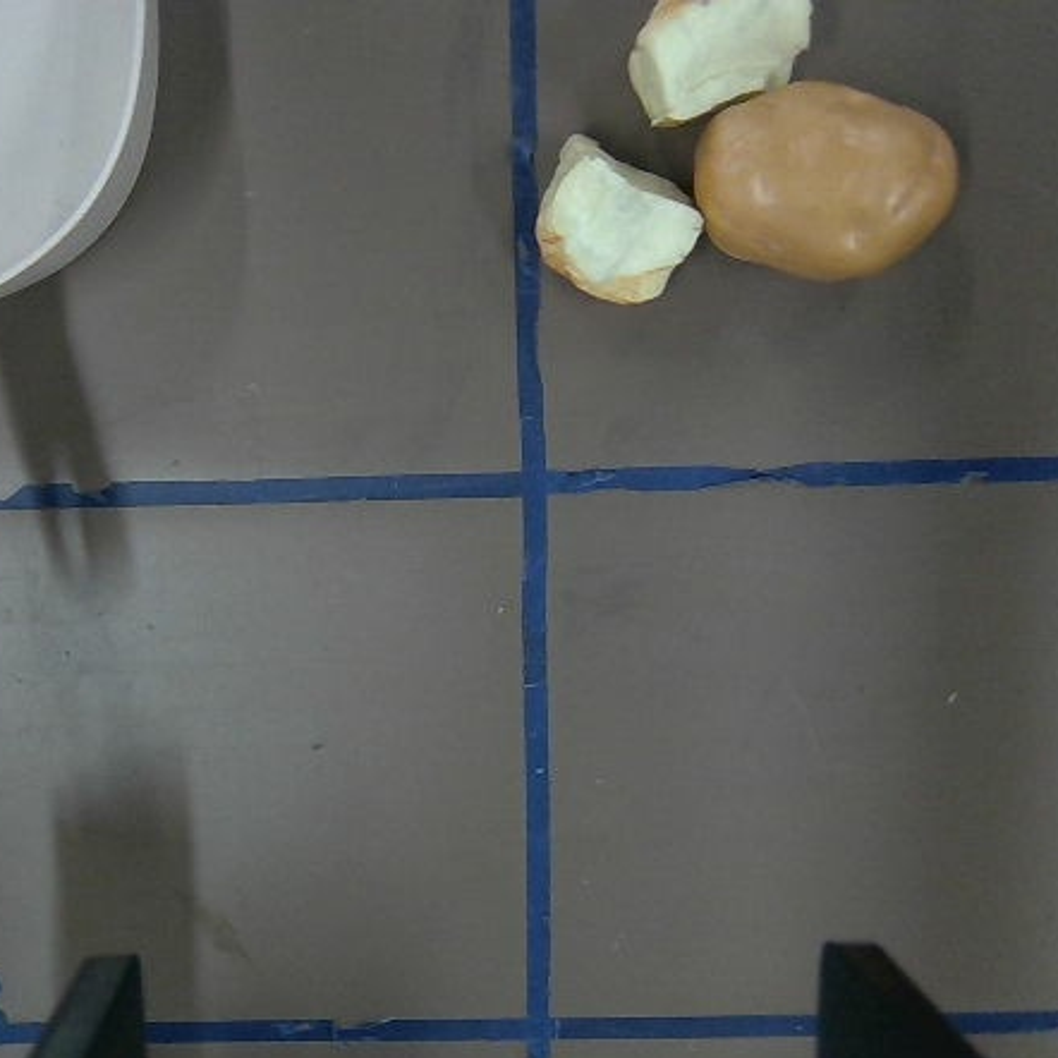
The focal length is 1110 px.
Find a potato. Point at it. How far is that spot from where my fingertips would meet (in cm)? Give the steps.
Where the fingertips would meet: pixel (472, 975), depth ≈ 16.0 cm
Potato: pixel (824, 180), depth ≈ 39.8 cm
Forward = object depth - fingertip depth = 39.8 - 16.0 = 23.8 cm
Right of the fingertips ≈ 14.3 cm
Down from the fingertips ≈ -19.9 cm
Straight-line distance = √(forward² + right² + down²) = √(23.8² + 14.3² + (-19.9)²) = 34.2 cm
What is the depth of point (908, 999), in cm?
12.7
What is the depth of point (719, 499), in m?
0.45
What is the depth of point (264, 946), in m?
0.49
